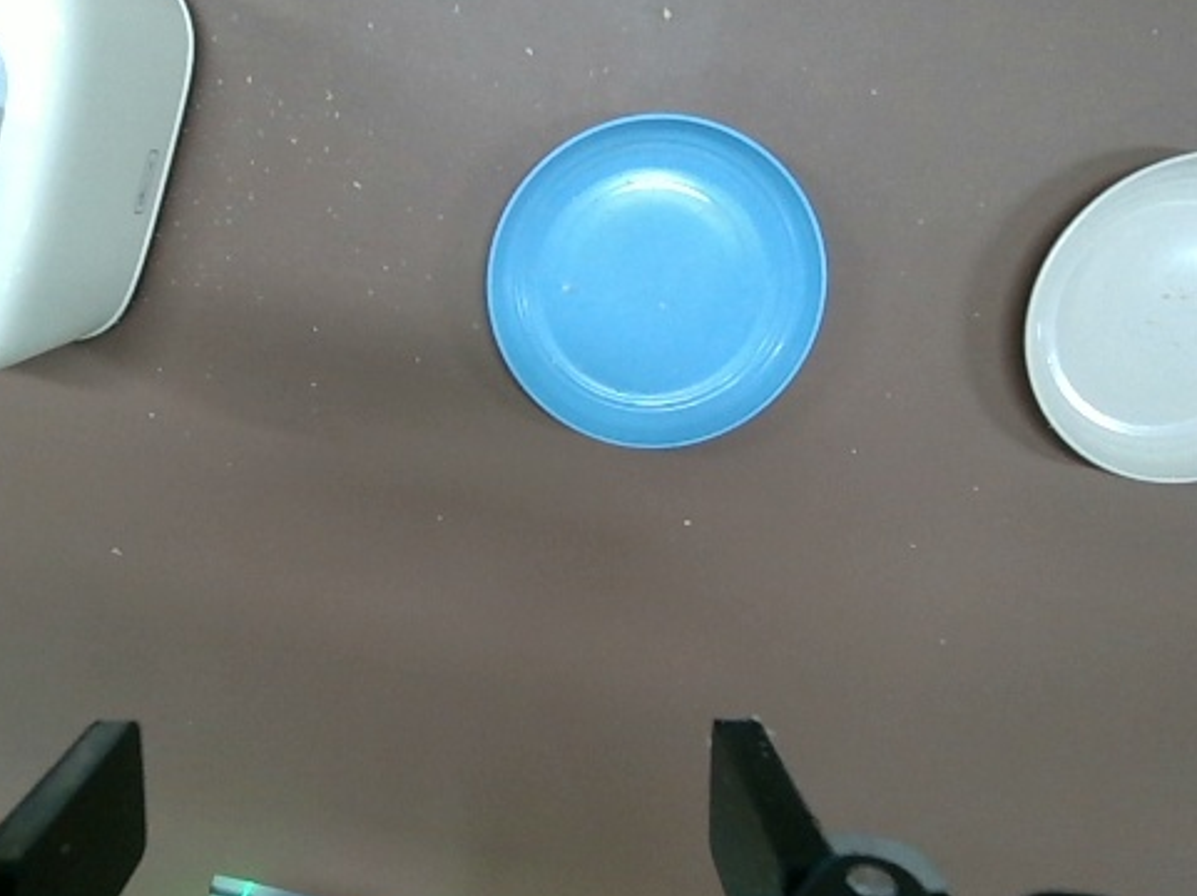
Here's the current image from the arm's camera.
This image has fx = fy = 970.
in this photo, which way does the blue plate near (658, 280) have to slide to end up at the beige plate near (1160, 319): right or left?
a) left b) right

b

Which horizontal direction in the frame leads the white toaster to the beige plate near (1160, 319)?
a) right b) left

a

In the camera image, is the beige plate near (1160, 319) up or down from the white toaster?
a) down b) up

a

Would the blue plate near (658, 280) turn out too wide for fingers spreading to 30 cm?
a) No b) Yes

a

For the white toaster to reach the blue plate near (658, 280), which vertical direction in the image does it need to move?
a) down b) up

a

